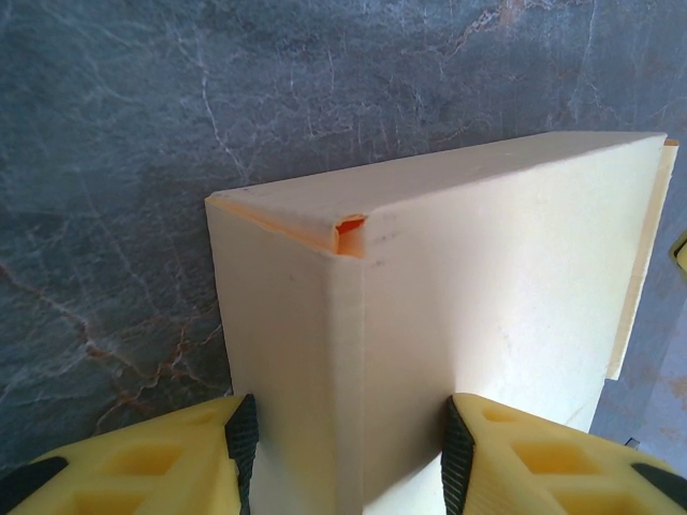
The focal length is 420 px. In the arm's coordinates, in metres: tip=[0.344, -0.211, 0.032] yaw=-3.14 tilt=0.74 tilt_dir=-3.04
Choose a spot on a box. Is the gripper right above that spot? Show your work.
Box: pixel (429, 279)
Spot straight below the gripper: (343, 414)
Offset right in the image ≈ 0.008 m
Offset up in the image ≈ 0.036 m
Image right, in the arm's axes = (cos(yaw), sin(yaw)) = (cos(-3.14), sin(-3.14)) = (-1.000, -0.002)
Image up, in the arm's axes = (-sin(yaw), cos(yaw)) = (0.002, -1.000)
Move = offset right × image right + offset up × image up = 0.008 × (-1.000, -0.002) + 0.036 × (0.002, -1.000) = (-0.008, -0.036) m
Target = tip + move = (0.344, -0.211) + (-0.008, -0.036) = (0.336, -0.247) m
Length of the move = √((-0.008)² + (-0.036)²) = 0.037 m
Lined up (within 0.02 m)? 0.037 ≥ 0.02, so no
